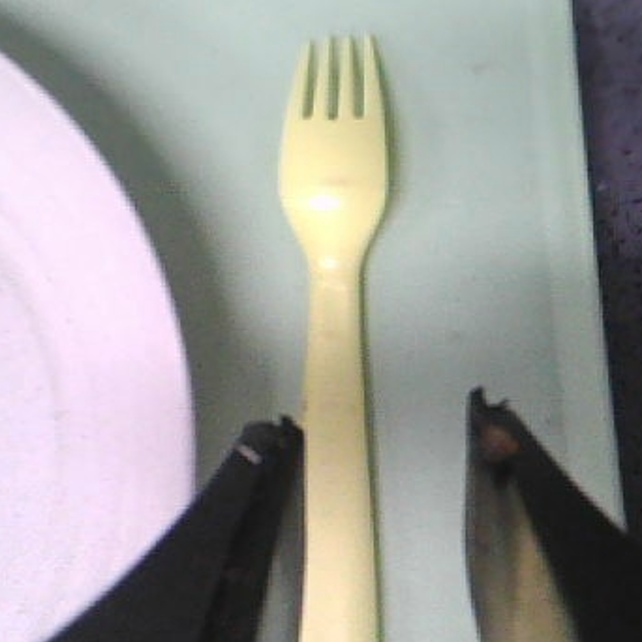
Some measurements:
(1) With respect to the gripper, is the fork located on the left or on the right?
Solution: Left, as far as I can tell.
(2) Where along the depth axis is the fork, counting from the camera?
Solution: Maybe 21.8 centimeters.
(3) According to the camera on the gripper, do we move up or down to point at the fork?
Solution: In the picture, up.
